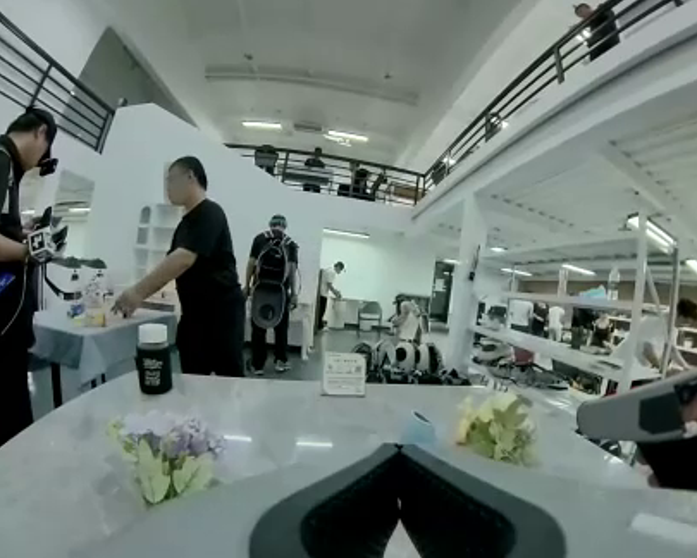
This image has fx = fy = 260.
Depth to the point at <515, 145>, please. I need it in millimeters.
Roughly 2164 millimeters.
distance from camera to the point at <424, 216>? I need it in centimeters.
The point at <424, 216> sits about 490.0 centimeters away.
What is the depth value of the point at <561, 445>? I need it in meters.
The camera is 0.390 meters from the point at <561, 445>.
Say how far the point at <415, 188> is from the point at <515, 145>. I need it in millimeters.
I'd say 3455 millimeters.
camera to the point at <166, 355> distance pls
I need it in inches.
22.3 inches or so.
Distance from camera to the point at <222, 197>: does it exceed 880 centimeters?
no
